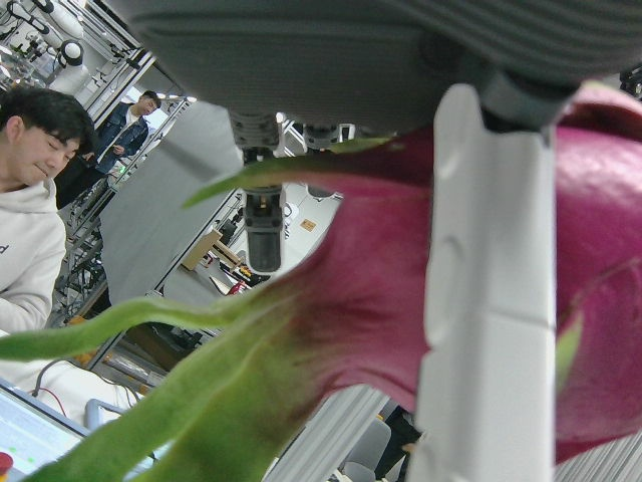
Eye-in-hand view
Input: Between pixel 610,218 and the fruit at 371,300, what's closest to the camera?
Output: pixel 610,218
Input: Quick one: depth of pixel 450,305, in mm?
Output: 71
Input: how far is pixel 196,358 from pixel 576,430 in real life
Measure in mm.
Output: 91
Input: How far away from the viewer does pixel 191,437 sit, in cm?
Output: 10.9
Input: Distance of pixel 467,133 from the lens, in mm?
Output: 76
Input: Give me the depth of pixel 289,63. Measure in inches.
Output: 3.4
